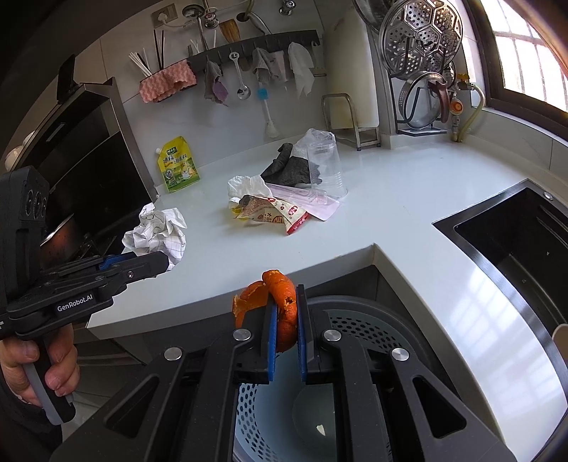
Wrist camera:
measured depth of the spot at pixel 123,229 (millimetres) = 565
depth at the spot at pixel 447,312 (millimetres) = 155
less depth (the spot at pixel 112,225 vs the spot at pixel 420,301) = spot at pixel 420,301
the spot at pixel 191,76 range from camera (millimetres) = 462
